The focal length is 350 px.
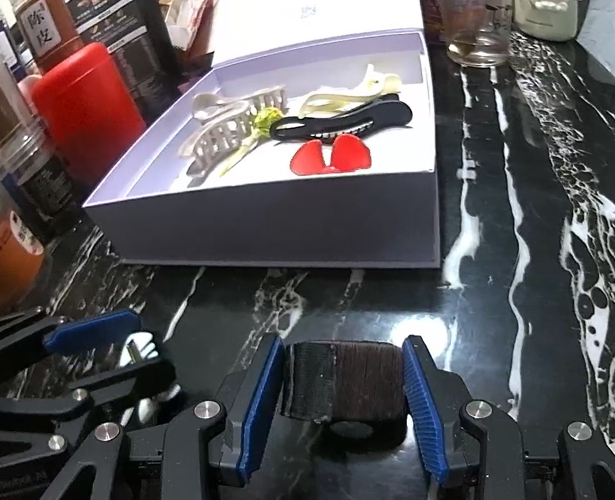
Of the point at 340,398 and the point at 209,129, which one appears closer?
the point at 340,398

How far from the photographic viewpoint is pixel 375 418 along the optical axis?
4.03 inches

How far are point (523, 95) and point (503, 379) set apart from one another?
0.264 meters

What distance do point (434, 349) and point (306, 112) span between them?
0.646 ft

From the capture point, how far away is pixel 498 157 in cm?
20.5

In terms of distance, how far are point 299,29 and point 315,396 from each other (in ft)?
1.081

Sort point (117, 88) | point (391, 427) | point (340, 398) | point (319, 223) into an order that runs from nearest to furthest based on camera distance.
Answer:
1. point (340, 398)
2. point (391, 427)
3. point (319, 223)
4. point (117, 88)

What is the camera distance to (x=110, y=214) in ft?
0.654

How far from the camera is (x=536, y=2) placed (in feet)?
0.961

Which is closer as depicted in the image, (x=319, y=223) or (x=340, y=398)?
(x=340, y=398)

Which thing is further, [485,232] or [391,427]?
[485,232]

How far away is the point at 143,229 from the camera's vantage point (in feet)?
0.662

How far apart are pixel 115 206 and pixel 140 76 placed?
27.2 centimetres

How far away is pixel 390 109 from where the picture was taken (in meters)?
0.242

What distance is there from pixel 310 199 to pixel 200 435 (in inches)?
4.21

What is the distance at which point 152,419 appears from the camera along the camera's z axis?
152 millimetres

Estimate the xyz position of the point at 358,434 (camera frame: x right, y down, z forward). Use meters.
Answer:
(0.019, 0.073, 0.124)

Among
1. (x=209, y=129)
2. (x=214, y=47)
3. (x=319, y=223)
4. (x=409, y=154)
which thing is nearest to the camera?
(x=319, y=223)

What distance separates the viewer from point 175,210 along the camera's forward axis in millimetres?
180

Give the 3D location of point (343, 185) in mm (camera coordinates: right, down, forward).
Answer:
(14, -27, 141)

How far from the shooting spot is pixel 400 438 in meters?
0.118

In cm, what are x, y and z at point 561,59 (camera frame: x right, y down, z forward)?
(30.1, -23.5, 29.2)

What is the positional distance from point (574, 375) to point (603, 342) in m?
0.023
